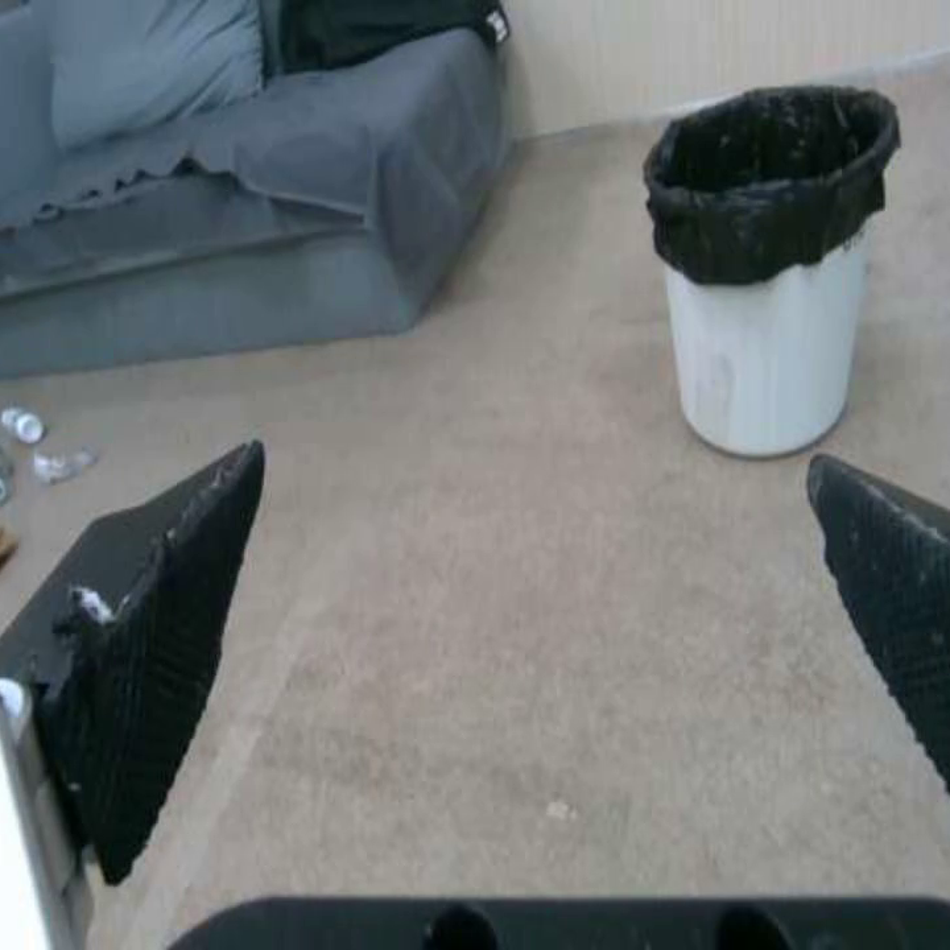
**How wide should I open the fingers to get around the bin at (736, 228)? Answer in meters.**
0.22 meters

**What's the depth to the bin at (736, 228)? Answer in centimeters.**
63 centimeters

